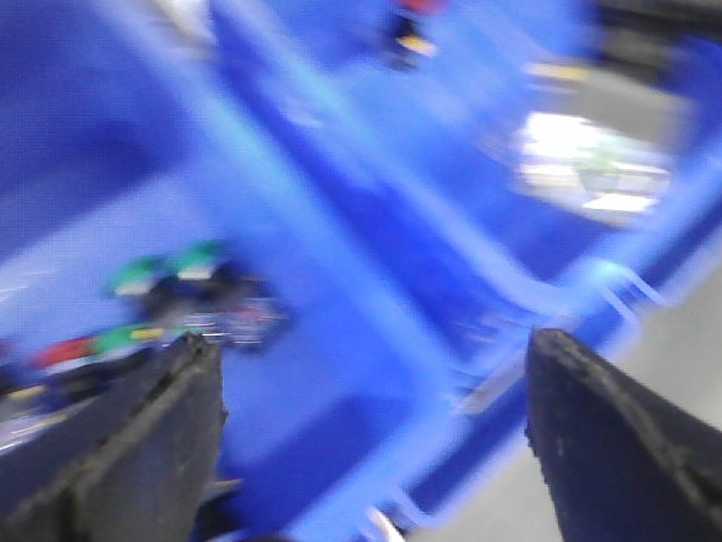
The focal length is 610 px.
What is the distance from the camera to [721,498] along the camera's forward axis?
62mm

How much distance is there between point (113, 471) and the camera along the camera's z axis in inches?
2.91

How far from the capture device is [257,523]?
0.373 m

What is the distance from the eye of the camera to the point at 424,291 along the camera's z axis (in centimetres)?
36.9

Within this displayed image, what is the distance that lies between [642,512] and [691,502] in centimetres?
1.2

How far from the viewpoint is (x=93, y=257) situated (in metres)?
0.425

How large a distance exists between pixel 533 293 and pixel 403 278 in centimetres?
10.8

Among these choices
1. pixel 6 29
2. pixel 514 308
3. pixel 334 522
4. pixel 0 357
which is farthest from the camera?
pixel 0 357

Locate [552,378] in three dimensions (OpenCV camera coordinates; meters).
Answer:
(0.031, 0.018, 0.103)

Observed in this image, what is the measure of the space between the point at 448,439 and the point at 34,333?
28.1cm

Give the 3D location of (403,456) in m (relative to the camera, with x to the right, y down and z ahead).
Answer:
(0.017, 0.075, 0.255)

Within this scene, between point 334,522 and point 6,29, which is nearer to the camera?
point 334,522

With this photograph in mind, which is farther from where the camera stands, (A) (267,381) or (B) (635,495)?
(A) (267,381)

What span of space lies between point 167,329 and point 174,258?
0.059 m

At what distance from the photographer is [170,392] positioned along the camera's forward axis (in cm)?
9.2

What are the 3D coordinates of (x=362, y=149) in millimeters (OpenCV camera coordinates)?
(1, -64, 322)

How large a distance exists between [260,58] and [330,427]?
9.08 inches

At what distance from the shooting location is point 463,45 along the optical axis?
54.9cm

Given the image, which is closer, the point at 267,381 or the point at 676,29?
the point at 676,29

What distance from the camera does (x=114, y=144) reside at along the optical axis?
1.498ft

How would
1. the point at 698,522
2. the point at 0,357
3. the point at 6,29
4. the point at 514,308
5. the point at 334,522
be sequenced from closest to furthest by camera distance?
the point at 698,522
the point at 334,522
the point at 514,308
the point at 6,29
the point at 0,357

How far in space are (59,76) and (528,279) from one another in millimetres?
308

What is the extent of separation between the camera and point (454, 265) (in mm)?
319
